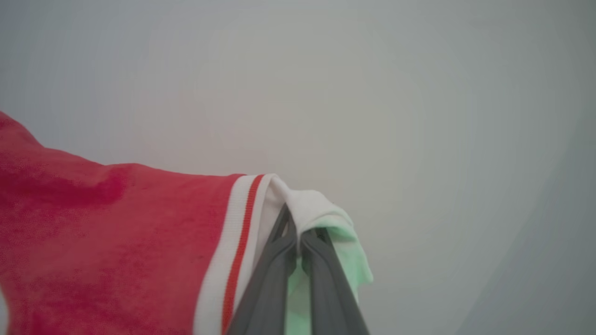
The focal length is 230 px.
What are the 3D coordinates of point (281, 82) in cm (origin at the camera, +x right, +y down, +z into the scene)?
(-1.6, -8.4, 23.0)

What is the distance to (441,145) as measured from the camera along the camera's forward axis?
0.223 m

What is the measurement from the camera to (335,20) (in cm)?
21.7

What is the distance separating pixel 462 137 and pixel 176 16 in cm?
30.9

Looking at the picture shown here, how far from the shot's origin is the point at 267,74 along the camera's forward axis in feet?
0.758

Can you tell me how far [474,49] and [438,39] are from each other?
34mm

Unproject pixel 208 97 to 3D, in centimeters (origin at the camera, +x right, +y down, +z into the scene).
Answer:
(-9.2, -7.2, 23.8)

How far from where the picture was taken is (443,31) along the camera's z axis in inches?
8.07

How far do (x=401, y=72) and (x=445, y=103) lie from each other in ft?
0.170

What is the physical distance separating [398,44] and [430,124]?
0.082 meters

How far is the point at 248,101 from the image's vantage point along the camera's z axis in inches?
9.27

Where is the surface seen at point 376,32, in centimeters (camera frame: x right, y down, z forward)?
(7.4, -12.6, 21.3)

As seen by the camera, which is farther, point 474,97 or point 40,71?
point 40,71

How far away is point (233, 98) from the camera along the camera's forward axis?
0.776ft

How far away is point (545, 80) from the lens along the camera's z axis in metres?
0.197

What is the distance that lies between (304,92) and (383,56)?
82 mm

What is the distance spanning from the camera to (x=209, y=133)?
24.4cm

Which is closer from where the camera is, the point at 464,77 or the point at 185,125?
the point at 464,77

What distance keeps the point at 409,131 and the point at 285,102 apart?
12.6cm

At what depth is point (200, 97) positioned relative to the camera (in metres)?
0.239
